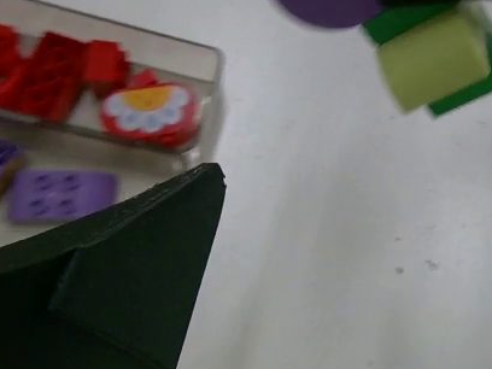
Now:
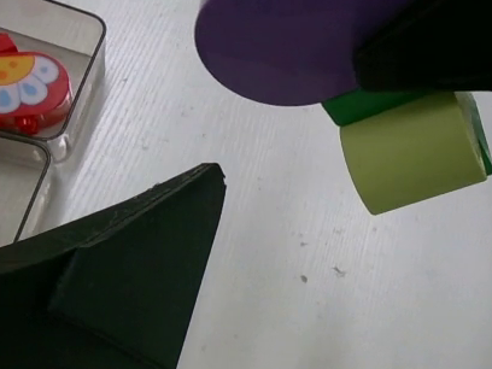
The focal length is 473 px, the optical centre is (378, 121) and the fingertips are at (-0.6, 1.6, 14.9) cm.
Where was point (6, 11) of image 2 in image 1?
[148, 51]
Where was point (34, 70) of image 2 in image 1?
[171, 97]
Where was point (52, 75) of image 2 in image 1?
[184, 100]
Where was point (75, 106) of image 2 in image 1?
[202, 124]
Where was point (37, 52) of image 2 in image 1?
[173, 82]
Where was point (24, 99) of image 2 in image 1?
[165, 120]
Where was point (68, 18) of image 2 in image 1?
[192, 52]
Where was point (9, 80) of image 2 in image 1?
[153, 106]
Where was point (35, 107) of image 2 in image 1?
[173, 127]
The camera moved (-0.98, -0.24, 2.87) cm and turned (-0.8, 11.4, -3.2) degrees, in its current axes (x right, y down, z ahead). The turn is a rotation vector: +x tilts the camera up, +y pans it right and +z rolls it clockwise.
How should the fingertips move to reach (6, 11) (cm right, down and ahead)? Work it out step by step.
Same point in image 1: (148, 51)
Lens distortion: too large to triangulate
Estimated depth ~ 27.3 cm
Right of the camera ~ -21.8 cm
Down from the camera ~ -6.4 cm
Offset = (right, down, depth) - fingertips = (-21.8, -6.4, 27.3) - (-0.6, 1.6, 14.9) = (-21.2, -8.0, 12.4) cm
Is that point where the fingertips would close? no
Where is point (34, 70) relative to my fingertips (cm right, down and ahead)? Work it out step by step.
Same point in image 1: (171, 97)
Lens distortion: too large to triangulate
Estimated depth ~ 26.8 cm
Right of the camera ~ -19.8 cm
Down from the camera ~ -2.9 cm
Offset = (right, down, depth) - fingertips = (-19.8, -2.9, 26.8) - (-0.6, 1.6, 14.9) = (-19.2, -4.5, 11.9) cm
Is that point where the fingertips would close? no
